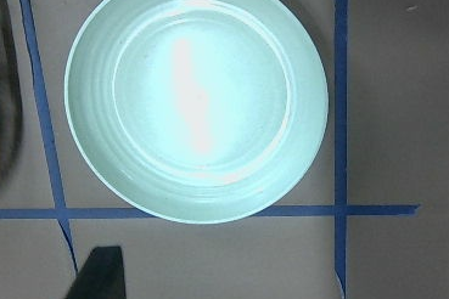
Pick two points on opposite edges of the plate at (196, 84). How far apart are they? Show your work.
Actual size ≈ 19.6 cm
Opposite edges: (65, 96), (326, 96)
Size in pixels = 326 - 65 = 261 px
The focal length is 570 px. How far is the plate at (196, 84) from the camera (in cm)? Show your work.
Depth = focal length * actual size / size in pixels = 570 * 19.6 / 261 = 42.8 cm
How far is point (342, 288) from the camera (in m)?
0.49
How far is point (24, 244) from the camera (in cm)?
50.3
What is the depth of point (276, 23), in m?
0.41
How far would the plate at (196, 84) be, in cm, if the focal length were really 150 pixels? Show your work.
Depth = focal length * actual size / size in pixels = 150 * 19.6 / 261 = 11.3 cm
